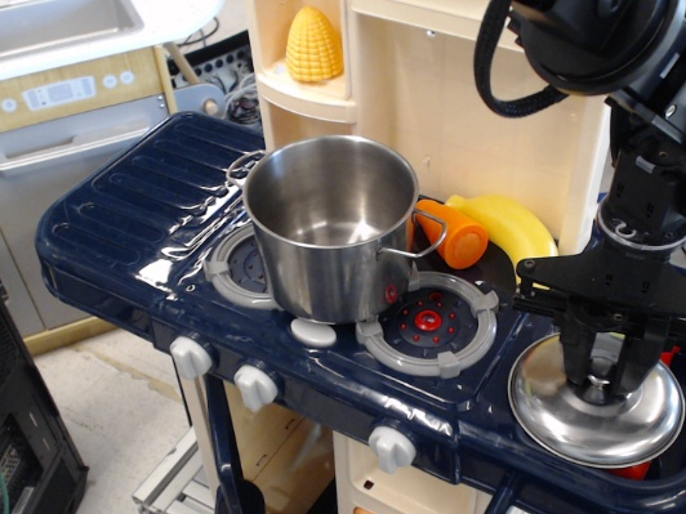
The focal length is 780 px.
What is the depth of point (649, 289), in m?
0.35
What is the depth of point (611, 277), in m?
0.35
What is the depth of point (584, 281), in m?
0.37
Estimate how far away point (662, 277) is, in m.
0.35
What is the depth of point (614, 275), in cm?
35.3
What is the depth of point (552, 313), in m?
0.39
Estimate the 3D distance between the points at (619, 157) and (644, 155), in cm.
1.2
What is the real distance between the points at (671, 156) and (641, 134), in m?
0.02
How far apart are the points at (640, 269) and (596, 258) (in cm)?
4.0
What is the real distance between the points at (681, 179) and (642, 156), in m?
0.02
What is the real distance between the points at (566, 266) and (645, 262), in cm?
4.7
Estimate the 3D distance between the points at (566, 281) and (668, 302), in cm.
4.8
